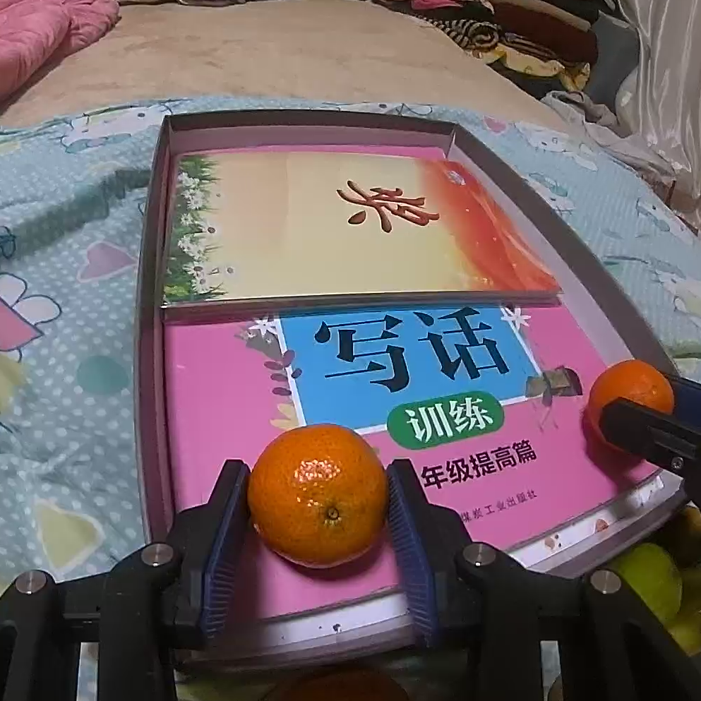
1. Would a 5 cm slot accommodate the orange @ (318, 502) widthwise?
Yep.
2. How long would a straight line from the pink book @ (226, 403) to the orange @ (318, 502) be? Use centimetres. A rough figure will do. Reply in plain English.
Measured point to point, the pink book @ (226, 403) and the orange @ (318, 502) are 7 cm apart.
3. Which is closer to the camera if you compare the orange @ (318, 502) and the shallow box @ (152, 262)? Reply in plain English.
Depth-wise, of the orange @ (318, 502) and the shallow box @ (152, 262), the nearer is the orange.
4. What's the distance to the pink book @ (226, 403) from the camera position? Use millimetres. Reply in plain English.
The camera is separated from the pink book @ (226, 403) by 156 mm.
